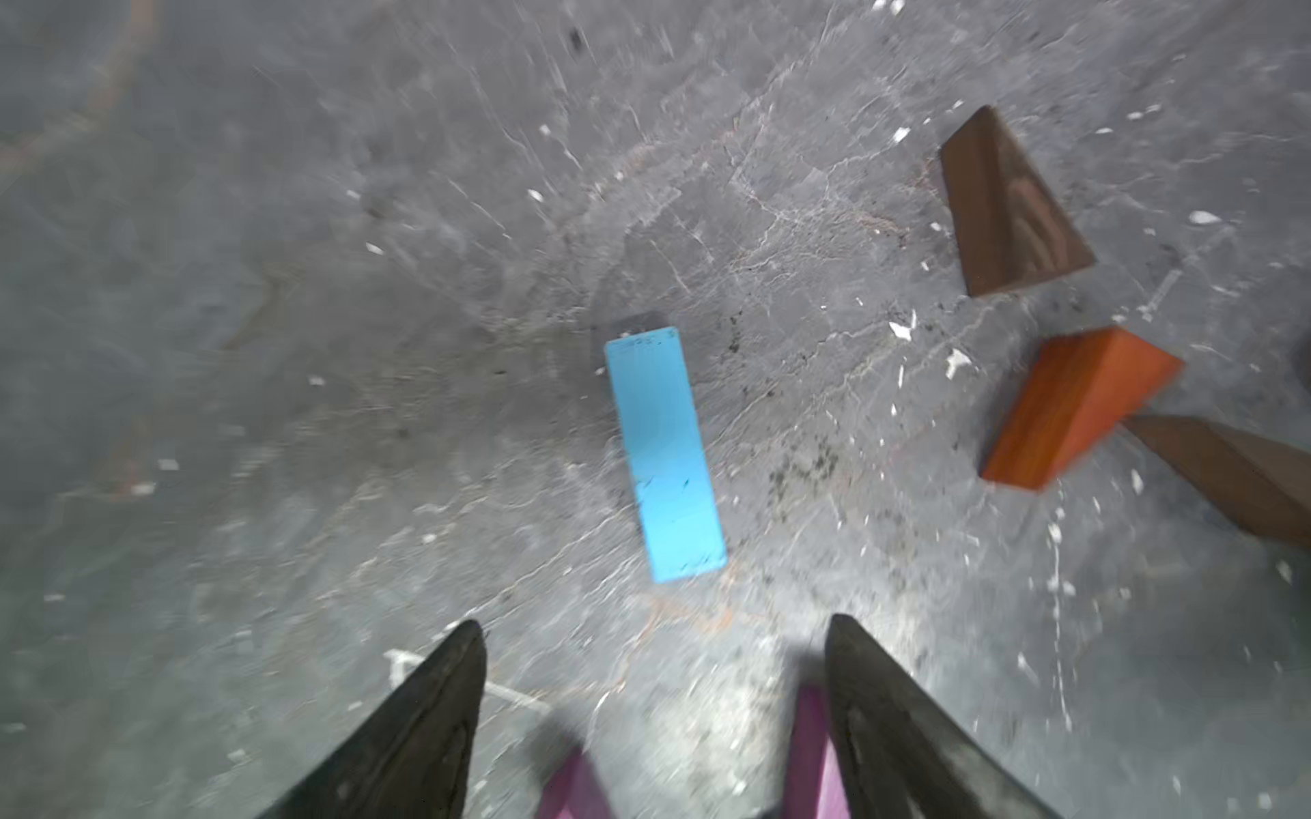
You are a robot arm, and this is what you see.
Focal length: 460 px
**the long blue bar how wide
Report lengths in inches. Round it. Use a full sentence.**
From the image, the width of the long blue bar is estimated at 1 inch.

